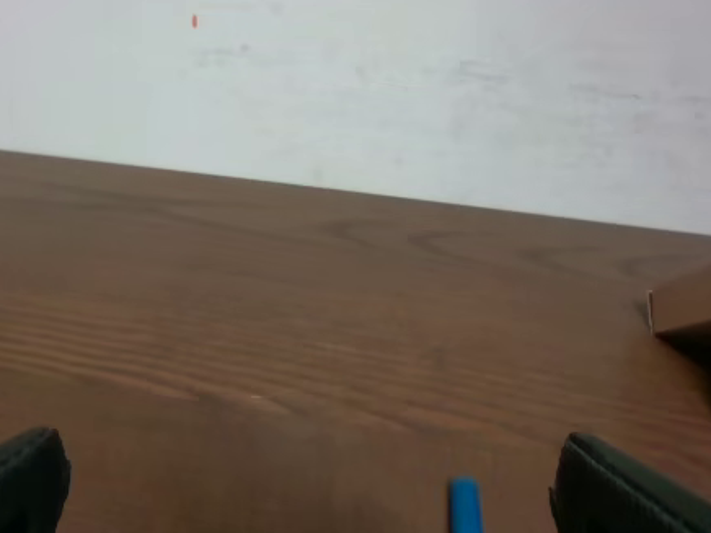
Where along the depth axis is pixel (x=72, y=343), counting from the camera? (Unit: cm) 35.3
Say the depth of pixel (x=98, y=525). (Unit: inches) 9.7
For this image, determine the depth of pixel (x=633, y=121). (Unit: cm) 57.3
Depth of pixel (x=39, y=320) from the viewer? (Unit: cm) 36.9
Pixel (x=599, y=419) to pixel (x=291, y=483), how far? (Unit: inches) 8.2
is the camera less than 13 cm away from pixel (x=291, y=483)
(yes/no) No.
